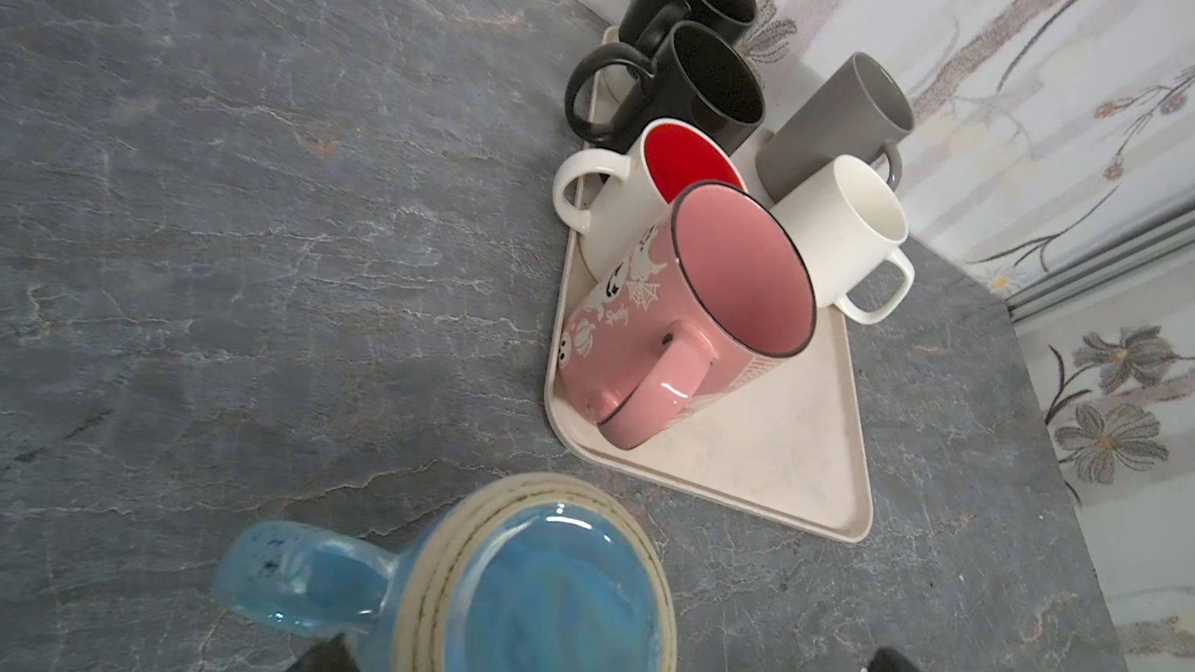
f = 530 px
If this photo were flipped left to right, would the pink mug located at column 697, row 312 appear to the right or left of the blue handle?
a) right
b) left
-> b
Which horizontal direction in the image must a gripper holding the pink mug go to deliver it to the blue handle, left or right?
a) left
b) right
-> a
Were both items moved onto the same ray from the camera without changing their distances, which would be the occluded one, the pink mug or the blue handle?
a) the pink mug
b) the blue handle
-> a
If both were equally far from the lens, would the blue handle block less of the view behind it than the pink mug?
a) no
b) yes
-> b
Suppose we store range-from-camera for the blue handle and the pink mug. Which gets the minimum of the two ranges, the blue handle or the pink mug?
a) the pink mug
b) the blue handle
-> b
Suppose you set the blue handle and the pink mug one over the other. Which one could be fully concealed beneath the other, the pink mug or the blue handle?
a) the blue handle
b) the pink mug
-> a
